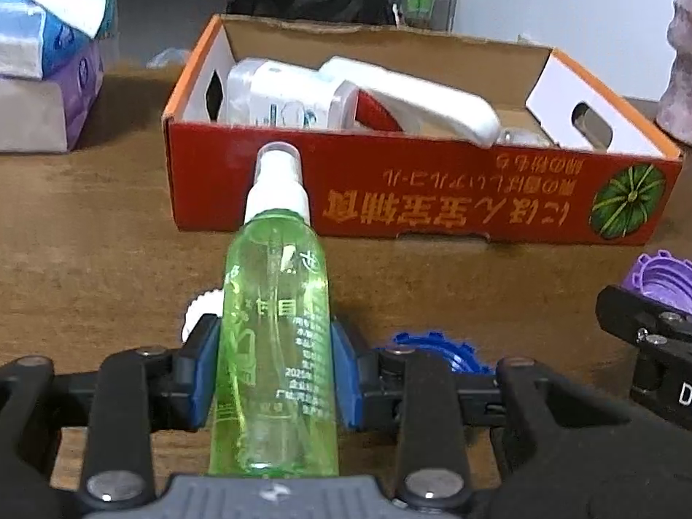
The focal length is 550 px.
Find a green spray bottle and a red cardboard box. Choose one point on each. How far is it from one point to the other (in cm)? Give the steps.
Green spray bottle: pixel (277, 341), depth ≈ 12.8 cm
Red cardboard box: pixel (426, 203), depth ≈ 30.5 cm
Difference across the image ≈ 9.0 cm
Depth difference = 30.5 - 12.8 = 17.7 cm
Total distance = sqrt(difference across the image^2 + depth difference^2) = sqrt(9.0^2 + 17.7^2) = 19.9 cm
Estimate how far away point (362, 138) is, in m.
0.281
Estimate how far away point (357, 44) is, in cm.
48.4
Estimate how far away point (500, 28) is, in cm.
155.0
